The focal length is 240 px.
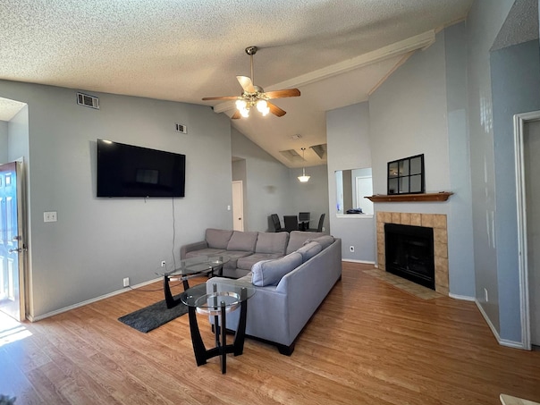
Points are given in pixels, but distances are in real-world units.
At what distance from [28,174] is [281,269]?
319 cm

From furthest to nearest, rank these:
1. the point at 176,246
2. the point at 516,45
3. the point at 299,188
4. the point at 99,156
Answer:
the point at 299,188 → the point at 176,246 → the point at 99,156 → the point at 516,45

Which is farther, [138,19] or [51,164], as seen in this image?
[51,164]

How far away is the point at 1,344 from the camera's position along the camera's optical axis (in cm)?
242

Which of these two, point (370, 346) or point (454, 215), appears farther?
point (454, 215)

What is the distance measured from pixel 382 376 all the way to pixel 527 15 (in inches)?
110

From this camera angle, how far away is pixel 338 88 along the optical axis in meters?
4.40

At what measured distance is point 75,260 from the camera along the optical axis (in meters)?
3.20

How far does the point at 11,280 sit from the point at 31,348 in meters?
1.24

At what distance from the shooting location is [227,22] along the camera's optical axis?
2335mm

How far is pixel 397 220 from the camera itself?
3938mm

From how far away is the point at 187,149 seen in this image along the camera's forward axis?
4722 millimetres

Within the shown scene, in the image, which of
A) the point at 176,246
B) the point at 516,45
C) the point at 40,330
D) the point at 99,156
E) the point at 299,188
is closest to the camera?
the point at 516,45

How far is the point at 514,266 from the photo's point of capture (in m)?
2.06

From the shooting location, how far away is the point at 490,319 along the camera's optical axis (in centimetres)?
242

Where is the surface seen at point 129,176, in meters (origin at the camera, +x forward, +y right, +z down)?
(3.72, -2.18, -0.41)

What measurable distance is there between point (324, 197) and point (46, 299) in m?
7.57

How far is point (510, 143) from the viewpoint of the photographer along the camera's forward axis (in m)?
2.05

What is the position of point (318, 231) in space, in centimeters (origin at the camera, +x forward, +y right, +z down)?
(798, 163, 95)

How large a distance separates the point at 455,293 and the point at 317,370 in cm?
238

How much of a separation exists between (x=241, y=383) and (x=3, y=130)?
437 cm

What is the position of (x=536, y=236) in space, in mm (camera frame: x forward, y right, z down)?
(2018, 2269, 287)

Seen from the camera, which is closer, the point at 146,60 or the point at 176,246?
the point at 146,60
